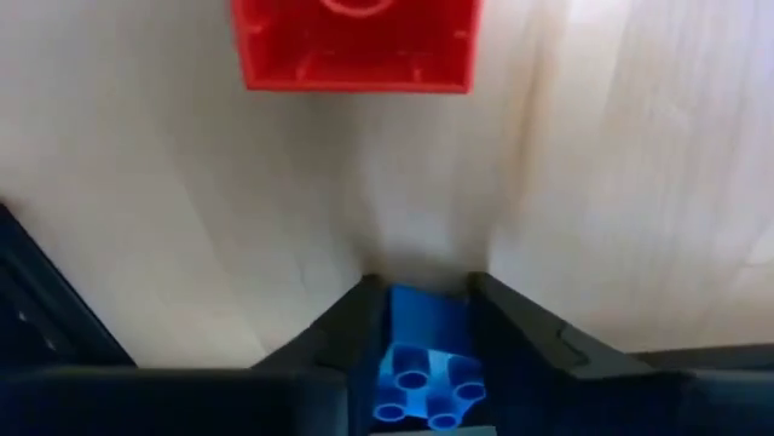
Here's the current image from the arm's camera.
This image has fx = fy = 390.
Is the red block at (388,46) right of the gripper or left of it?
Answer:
left
